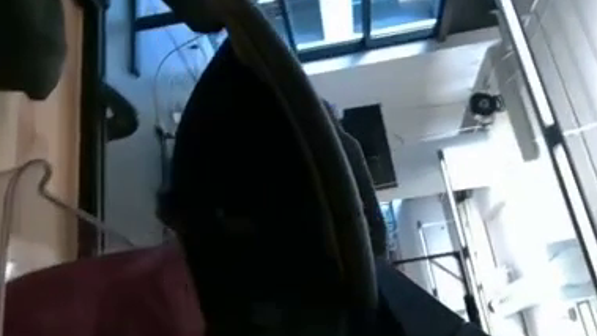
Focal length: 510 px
> The surface at <296, 111> further away than the surface at <481, 40>? Answer in JSON.
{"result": false}
> Which is the more faraway one, the surface at <342, 172> or the surface at <478, 62>? Answer in JSON.
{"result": "surface at <478, 62>"}
> Under 6.3 cm from the camera, the surface at <333, 216>? Answer in JSON.
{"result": false}
